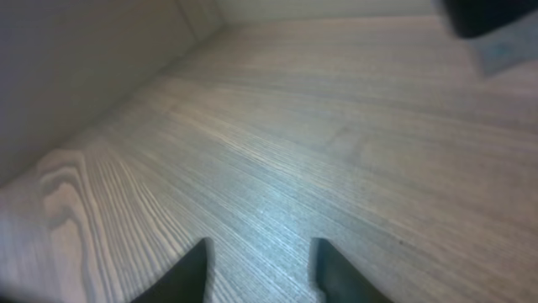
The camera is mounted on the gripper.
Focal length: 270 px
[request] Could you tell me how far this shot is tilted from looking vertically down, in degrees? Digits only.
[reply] 50
